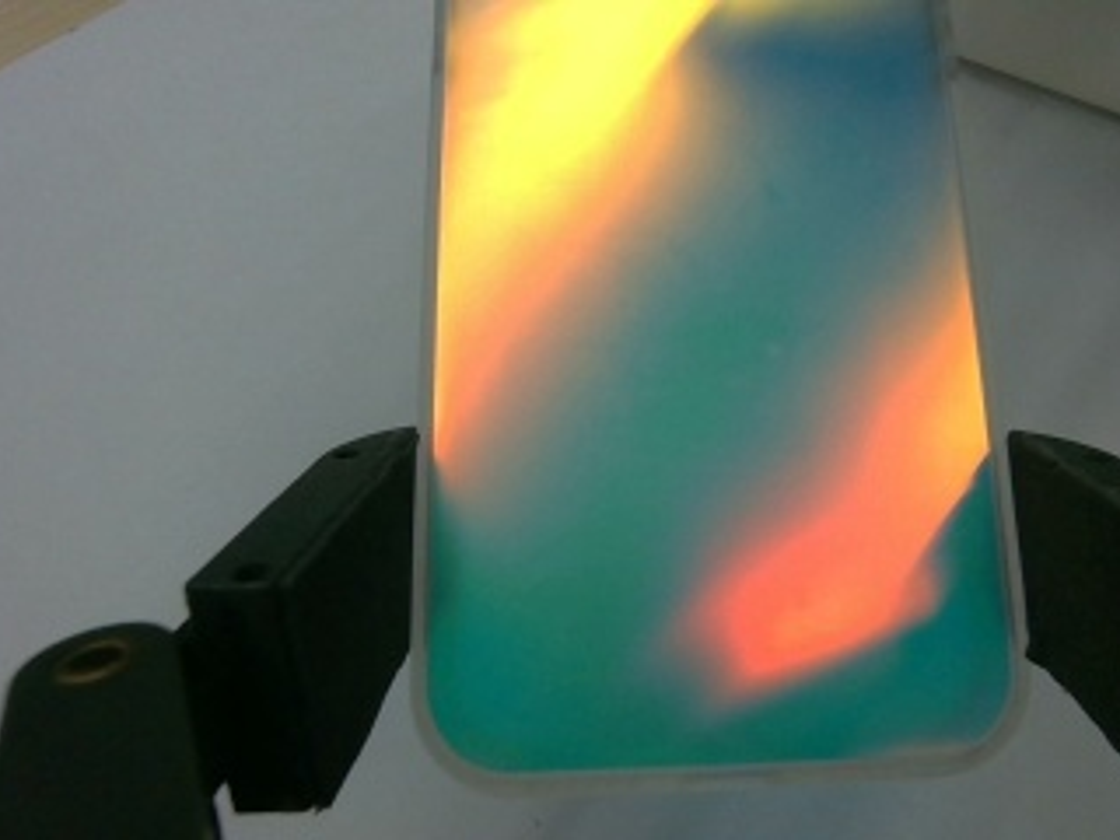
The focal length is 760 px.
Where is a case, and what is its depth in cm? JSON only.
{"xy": [712, 383], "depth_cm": 9.2}
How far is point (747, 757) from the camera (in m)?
0.084
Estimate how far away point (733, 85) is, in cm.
9.9
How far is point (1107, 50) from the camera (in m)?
0.240
